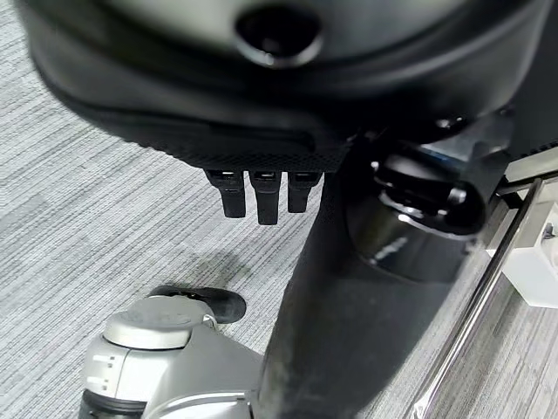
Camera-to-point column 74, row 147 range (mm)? approximately 532 mm
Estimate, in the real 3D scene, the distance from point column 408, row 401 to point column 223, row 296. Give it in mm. approximately 573 mm
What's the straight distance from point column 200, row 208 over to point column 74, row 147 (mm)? approximately 270 mm
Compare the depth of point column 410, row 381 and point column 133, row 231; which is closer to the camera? point column 133, row 231
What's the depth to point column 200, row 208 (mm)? approximately 598 mm
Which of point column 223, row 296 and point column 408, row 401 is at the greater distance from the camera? point column 408, row 401
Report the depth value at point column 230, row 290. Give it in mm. approximately 595 mm
